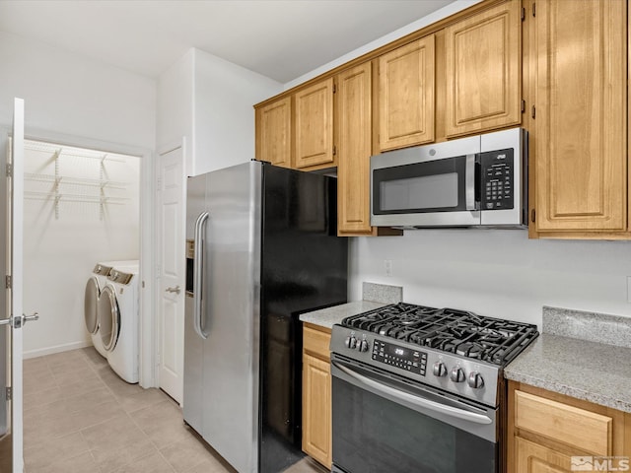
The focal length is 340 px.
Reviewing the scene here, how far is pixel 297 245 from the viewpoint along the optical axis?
2.11m

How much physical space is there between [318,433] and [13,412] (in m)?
1.47

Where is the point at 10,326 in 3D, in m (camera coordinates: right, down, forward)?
(-1.39, 0.41, 1.57)

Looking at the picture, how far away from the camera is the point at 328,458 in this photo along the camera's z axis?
190 centimetres

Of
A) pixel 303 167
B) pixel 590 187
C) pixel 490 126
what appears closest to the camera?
pixel 590 187

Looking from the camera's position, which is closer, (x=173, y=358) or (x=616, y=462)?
(x=616, y=462)

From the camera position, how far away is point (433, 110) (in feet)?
5.98

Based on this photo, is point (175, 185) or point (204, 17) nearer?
point (204, 17)

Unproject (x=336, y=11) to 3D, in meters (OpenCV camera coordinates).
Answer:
(0.13, -1.40, 2.13)

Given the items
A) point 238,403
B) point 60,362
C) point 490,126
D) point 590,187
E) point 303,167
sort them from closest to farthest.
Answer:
1. point 590,187
2. point 490,126
3. point 238,403
4. point 303,167
5. point 60,362

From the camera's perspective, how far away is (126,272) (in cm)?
332

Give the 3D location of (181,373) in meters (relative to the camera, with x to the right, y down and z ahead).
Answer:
(-1.07, 1.10, 2.74)

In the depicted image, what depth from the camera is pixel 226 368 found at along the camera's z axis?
6.75 feet

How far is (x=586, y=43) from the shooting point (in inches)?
54.5

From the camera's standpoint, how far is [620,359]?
137 centimetres

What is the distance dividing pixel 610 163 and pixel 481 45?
2.61ft

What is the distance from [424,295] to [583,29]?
1.52 m

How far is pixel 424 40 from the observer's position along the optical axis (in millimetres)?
1856

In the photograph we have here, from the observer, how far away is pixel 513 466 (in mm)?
1273

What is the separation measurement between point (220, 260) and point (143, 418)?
4.82 feet

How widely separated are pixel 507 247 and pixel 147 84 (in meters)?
3.12

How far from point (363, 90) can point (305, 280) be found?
1.25m

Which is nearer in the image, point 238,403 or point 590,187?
point 590,187
